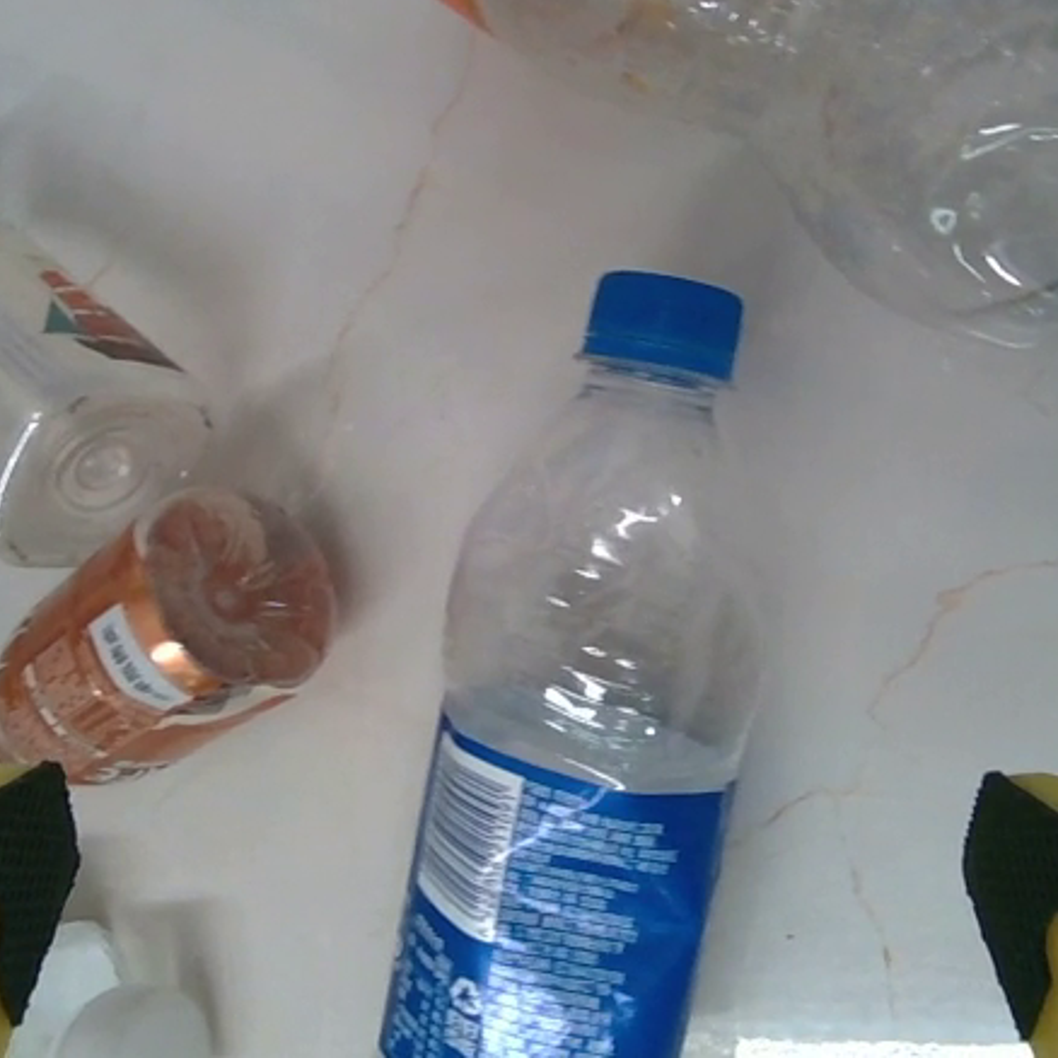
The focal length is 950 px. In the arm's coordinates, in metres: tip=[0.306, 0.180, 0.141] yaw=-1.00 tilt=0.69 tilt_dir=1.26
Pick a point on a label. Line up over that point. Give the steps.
Label: at (551, 926)
Where the gripper would land: (790, 660)
Error right in the picture ~ -0.032 m
Error up in the picture ~ -0.045 m
Picture right, in the arm's axes = (cos(yaw), sin(yaw)) = (cos(-1.00), sin(-1.00)) = (0.540, -0.841)
Picture up, in the arm's axes = (-sin(yaw), cos(yaw)) = (0.841, 0.540)
Move = error right * picture right + error up * picture up = -0.032 * (0.540, -0.841) + (-0.045) * (0.841, 0.540) = (-0.055, 0.003) m
Goal = tip + move = (0.306, 0.180) + (-0.055, 0.003) = (0.251, 0.183) m
Length of the move = sqrt((-0.055)**2 + 0.003**2) = 0.055 m
Lined up before the move (within 0.02 m)? 0.055 >= 0.02, so no
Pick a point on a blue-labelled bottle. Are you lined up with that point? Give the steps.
Blue-labelled bottle: at (605, 660)
Where the gripper would land: (790, 660)
Error right in the picture ~ -0.028 m
Error up in the picture ~ 0.003 m
Picture right, in the arm's axes = (cos(yaw), sin(yaw)) = (cos(-1.00), sin(-1.00)) = (0.540, -0.841)
Picture up, in the arm's axes = (-sin(yaw), cos(yaw)) = (0.841, 0.540)
Move = error right * picture right + error up * picture up = -0.028 * (0.540, -0.841) + 0.003 * (0.841, 0.540) = (-0.013, 0.025) m
Goal = tip + move = (0.306, 0.180) + (-0.013, 0.025) = (0.293, 0.205) m
Length of the move = sqrt((-0.013)**2 + 0.025**2) = 0.028 m
Lined up (within 0.02 m)? 0.028 >= 0.02, so no
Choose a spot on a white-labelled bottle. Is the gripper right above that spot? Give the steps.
White-labelled bottle: at (54, 423)
Where the gripper would land: (790, 660)
Error right in the picture ~ -0.159 m
Error up in the picture ~ 0.054 m
Picture right, in the arm's axes = (cos(yaw), sin(yaw)) = (cos(-1.00), sin(-1.00)) = (0.540, -0.841)
Picture up, in the arm's axes = (-sin(yaw), cos(yaw)) = (0.841, 0.540)
Move = error right * picture right + error up * picture up = -0.159 * (0.540, -0.841) + 0.054 * (0.841, 0.540) = (-0.040, 0.163) m
Goal = tip + move = (0.306, 0.180) + (-0.040, 0.163) = (0.266, 0.343) m
Length of the move = sqrt((-0.040)**2 + 0.163**2) = 0.168 m
Lined up (within 0.02 m)? 0.168 >= 0.02, so no
